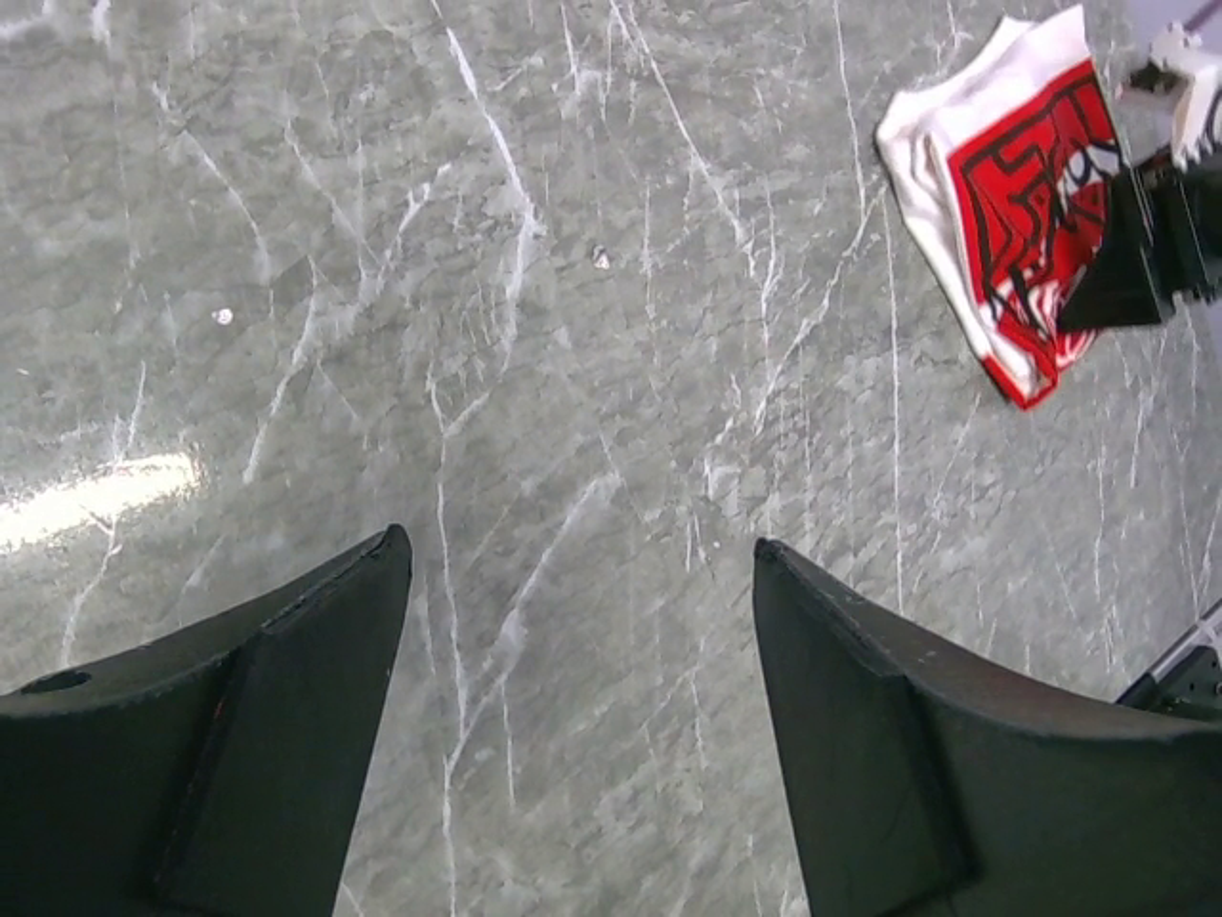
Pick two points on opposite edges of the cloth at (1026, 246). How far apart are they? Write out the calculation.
Actual span ≈ 23.1 cm
Edge pixels: (975, 60), (1061, 369)
Span in pixels = √((1061 - 975)² + (369 - 60)²) = 321 px
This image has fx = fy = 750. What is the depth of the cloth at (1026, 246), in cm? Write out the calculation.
Distance = focal length · actual span / span in pixels = 750 · 23.1 / 321 = 54.0 cm
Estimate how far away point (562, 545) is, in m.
0.358
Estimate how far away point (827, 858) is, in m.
0.102
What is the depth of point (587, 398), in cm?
37.0
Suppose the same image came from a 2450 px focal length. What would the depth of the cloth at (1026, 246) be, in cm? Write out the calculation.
Distance = focal length · actual span / span in pixels = 2450 · 23.1 / 321 = 176.3 cm
